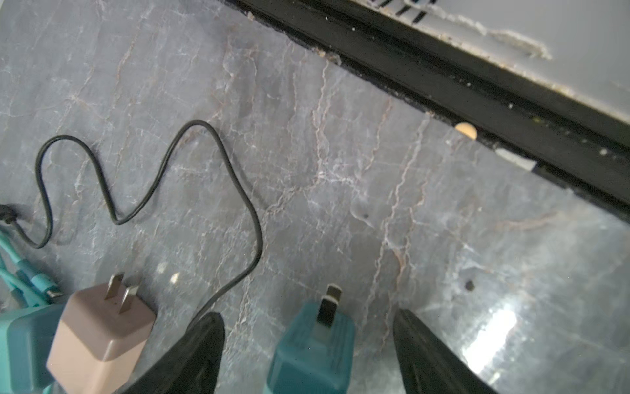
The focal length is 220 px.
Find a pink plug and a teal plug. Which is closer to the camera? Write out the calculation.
Pink plug: pixel (102, 334), depth ≈ 11.3 cm
Teal plug: pixel (310, 351), depth ≈ 7.8 cm
Compare the depths: 7.8 < 11.3
Answer: teal plug
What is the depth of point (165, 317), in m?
0.133
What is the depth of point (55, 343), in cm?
12.1
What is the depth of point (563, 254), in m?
0.086
